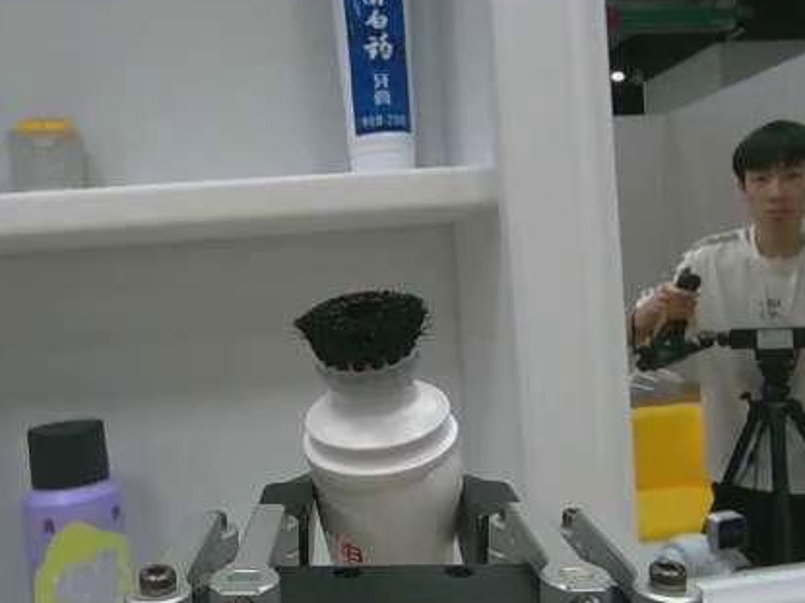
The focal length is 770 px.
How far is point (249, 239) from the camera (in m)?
0.419
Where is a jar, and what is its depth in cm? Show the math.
Location: (47, 154)
Endpoints: (9, 156), (86, 150)
Size in pixels = √((86 − 9)² + (156 − 150)²) = 77 px
True size ≈ 3.8 cm
Distance from the camera = focal length × true size ÷ size in pixels = 770 × 3.8 ÷ 77 = 38.0 cm
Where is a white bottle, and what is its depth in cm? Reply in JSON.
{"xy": [379, 458], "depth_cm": 18.9}
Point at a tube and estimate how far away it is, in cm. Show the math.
Location: (371, 6)
Endpoints: (338, 10), (405, 7)
Size in pixels = √((405 − 338)² + (10 − 7)²) = 67 px
True size ≈ 3.3 cm
Distance from the camera = focal length × true size ÷ size in pixels = 770 × 3.3 ÷ 67 = 37.9 cm
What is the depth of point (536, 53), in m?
0.322
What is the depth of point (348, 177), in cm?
33.7
